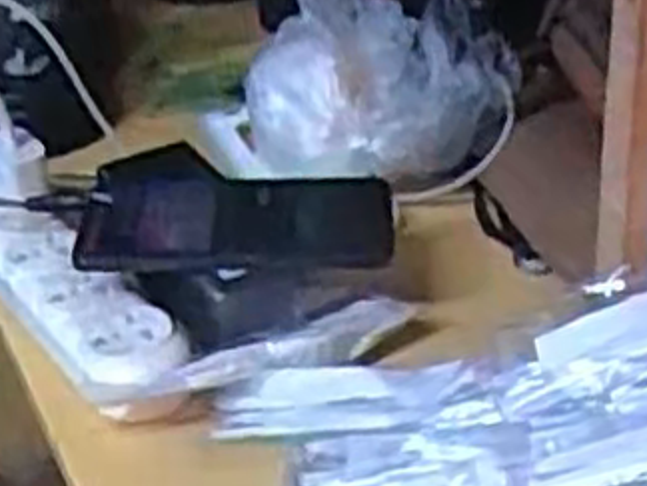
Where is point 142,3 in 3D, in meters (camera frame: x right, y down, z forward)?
(-0.139, -0.185, 1.029)

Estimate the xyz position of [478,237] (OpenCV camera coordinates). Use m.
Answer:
(0.088, -0.004, 0.771)

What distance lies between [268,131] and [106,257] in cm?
15.1

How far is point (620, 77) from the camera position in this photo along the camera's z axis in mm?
516

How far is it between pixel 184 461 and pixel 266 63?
0.285m

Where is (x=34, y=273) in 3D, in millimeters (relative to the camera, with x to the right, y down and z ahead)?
(-154, 16, 718)

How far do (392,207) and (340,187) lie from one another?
4.1 cm

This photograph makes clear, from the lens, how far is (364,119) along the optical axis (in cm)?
75.8

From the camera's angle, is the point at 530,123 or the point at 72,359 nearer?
the point at 72,359

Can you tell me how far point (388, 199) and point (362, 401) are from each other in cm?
16.6

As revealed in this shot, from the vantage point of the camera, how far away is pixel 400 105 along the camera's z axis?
779 millimetres

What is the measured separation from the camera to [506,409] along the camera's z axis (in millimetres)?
542

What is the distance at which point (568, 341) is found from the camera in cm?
54.7

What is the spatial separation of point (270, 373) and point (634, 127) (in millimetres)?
218

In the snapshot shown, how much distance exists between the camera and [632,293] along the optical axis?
0.543 metres

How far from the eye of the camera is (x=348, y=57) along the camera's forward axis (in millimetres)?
784

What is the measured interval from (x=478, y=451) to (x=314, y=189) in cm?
22.2

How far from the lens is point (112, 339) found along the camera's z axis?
660 mm

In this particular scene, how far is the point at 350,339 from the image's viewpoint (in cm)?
66.5
